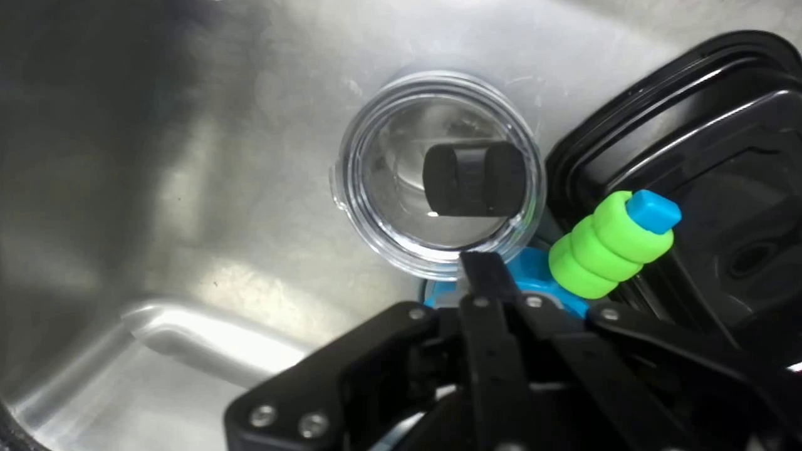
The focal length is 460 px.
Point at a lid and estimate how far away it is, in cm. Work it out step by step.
Location: (435, 166)
Edge pixels: (378, 93), (497, 251)
Apparent size = √((497 - 378)² + (251 - 93)²) = 198 px
True size ≈ 9.1 cm
Distance = focal length · true size / apparent size = 460 · 9.1 / 198 = 21.1 cm
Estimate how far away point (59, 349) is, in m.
0.289
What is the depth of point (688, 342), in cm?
10.8
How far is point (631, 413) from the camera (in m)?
0.077
